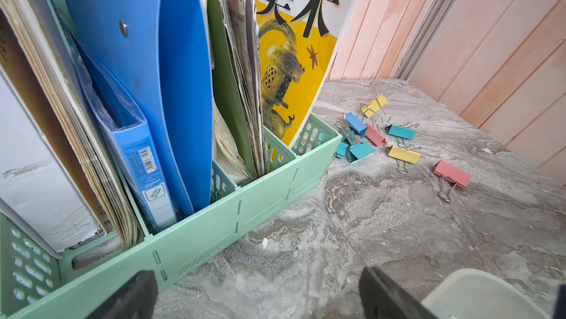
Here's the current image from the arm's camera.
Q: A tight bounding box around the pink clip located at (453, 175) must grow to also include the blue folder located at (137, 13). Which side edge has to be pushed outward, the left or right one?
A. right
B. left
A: B
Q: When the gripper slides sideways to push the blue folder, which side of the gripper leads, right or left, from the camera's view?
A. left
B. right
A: A
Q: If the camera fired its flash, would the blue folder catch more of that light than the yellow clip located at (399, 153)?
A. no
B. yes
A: B
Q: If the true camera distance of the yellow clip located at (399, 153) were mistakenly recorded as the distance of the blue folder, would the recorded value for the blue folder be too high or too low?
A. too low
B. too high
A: B
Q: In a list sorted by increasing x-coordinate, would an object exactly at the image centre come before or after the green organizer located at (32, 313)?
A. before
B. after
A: B
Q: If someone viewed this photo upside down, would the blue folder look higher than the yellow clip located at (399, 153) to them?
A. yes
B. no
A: B
